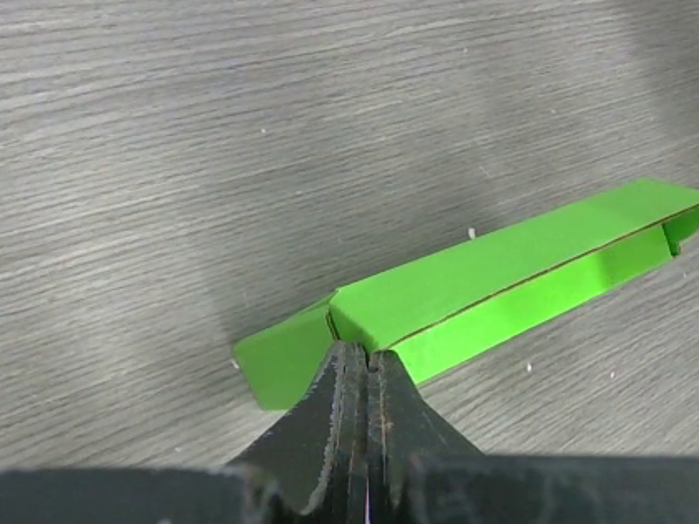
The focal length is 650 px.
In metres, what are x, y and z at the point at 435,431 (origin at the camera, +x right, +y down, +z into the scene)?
(0.012, 0.024, 0.092)

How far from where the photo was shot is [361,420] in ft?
0.32

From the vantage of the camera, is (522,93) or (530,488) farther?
(522,93)

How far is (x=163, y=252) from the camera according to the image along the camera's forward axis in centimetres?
21.9

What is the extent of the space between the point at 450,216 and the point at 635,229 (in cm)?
10.1

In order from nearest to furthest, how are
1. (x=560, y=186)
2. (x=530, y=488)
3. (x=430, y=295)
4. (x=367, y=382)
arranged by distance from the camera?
(x=530, y=488) < (x=367, y=382) < (x=430, y=295) < (x=560, y=186)

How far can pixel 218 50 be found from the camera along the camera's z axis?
0.789ft

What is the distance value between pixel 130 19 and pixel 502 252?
15.3 centimetres

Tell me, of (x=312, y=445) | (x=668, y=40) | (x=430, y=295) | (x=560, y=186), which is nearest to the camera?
(x=312, y=445)

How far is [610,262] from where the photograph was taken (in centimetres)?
19.4

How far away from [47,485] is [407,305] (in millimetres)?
120

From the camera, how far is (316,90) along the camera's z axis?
10.03 inches

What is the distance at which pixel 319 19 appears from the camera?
262 mm

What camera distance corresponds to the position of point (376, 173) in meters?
0.26

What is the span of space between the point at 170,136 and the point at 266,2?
6.9 cm

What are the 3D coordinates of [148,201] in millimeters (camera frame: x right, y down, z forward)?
(-66, -20, 220)

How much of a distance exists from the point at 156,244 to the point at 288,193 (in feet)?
0.17

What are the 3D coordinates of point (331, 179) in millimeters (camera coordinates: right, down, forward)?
(-7, -31, 250)

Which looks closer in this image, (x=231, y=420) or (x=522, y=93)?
(x=231, y=420)

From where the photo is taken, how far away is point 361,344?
0.478 feet

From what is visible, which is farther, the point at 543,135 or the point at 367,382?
the point at 543,135

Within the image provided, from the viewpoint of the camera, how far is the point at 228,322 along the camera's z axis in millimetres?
224

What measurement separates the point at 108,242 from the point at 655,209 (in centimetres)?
16.9
